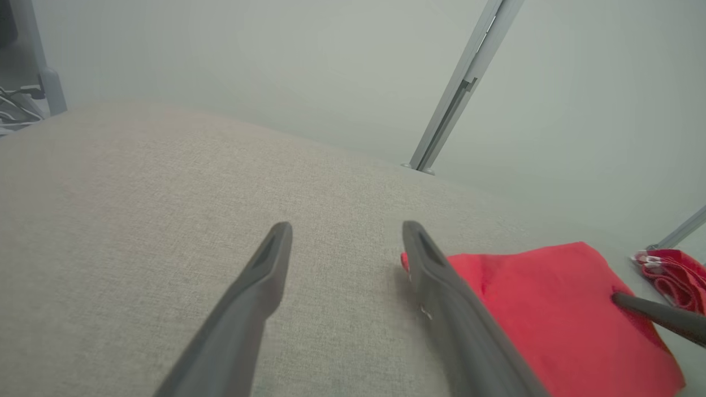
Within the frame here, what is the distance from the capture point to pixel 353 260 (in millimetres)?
252

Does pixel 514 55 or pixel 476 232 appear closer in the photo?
pixel 476 232

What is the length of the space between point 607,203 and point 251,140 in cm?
111.3

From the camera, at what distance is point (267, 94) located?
69.6 centimetres

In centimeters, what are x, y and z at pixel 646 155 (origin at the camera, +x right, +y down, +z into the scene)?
(87.6, -13.1, 78.9)

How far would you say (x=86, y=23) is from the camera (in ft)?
1.97

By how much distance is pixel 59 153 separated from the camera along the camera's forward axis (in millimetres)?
262

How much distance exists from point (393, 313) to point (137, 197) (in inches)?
9.57

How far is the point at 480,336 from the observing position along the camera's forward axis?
61 mm

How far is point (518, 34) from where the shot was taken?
2.083 ft

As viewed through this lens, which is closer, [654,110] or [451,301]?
[451,301]

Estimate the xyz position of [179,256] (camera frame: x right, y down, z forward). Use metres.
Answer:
(-0.131, 0.044, 0.207)

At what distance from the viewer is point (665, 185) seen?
844 millimetres

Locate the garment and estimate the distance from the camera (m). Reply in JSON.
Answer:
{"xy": [557, 315], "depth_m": 0.241}

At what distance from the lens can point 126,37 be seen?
0.62 metres

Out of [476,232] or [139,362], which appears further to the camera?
[476,232]

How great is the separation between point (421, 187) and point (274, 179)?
0.21 m

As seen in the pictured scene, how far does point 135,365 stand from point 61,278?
83mm
